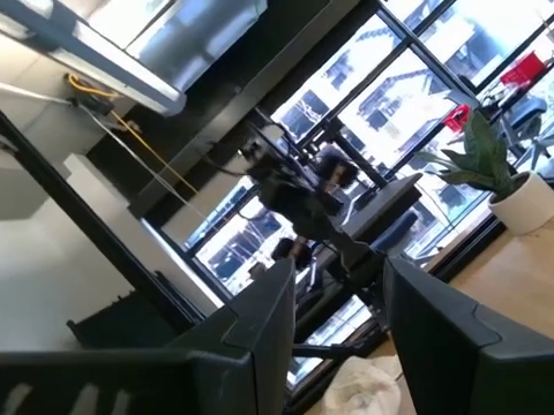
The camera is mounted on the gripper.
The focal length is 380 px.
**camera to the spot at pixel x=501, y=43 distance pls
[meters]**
Around 3.17 metres

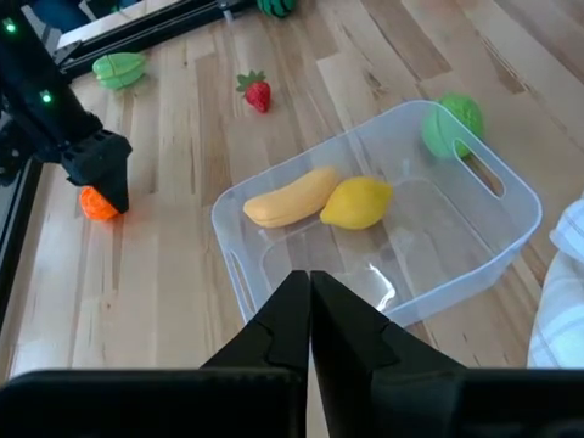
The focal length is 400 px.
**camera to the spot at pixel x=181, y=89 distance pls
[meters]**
Around 0.55 metres

